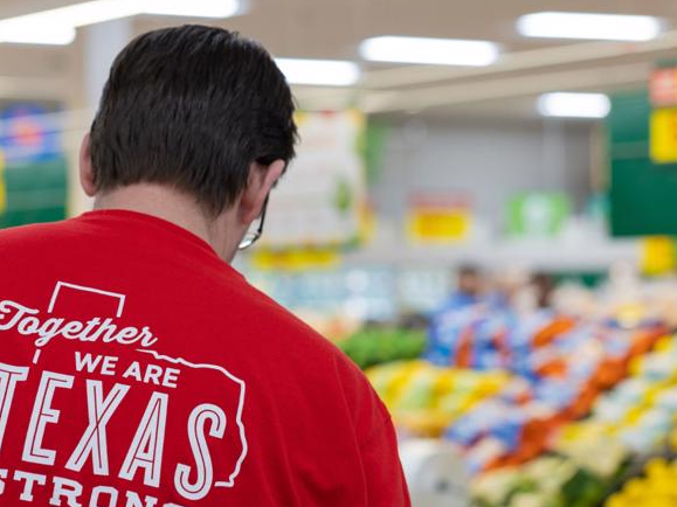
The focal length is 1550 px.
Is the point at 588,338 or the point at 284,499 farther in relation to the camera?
the point at 588,338

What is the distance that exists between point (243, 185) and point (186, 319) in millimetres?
178

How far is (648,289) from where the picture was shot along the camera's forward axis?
46.0 ft

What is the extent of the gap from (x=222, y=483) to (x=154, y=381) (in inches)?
4.3

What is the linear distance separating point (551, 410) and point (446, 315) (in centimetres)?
129

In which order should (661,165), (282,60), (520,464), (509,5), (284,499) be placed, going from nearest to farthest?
(284,499), (520,464), (661,165), (282,60), (509,5)

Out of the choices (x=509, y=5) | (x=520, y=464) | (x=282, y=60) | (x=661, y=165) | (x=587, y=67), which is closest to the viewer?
(x=520, y=464)

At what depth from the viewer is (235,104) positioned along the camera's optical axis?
149 centimetres

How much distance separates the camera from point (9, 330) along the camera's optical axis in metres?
1.38

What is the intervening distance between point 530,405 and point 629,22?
24.0 feet

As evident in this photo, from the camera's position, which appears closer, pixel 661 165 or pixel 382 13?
pixel 661 165

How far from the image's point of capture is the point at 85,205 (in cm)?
813

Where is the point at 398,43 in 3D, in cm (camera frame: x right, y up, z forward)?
(56, 198, 1477)

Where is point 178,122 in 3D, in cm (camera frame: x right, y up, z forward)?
(-15, 13, 148)

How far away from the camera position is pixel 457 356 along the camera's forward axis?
292 inches

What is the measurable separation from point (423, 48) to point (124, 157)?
13.8 metres

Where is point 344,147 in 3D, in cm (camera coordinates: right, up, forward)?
(3, 49, 729)

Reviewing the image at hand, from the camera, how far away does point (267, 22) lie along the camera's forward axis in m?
13.6

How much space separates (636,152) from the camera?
7760 millimetres

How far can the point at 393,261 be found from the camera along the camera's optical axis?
18.4 meters

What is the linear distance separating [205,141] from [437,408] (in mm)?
5427

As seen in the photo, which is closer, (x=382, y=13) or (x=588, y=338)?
(x=588, y=338)

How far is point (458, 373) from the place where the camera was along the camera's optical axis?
715cm
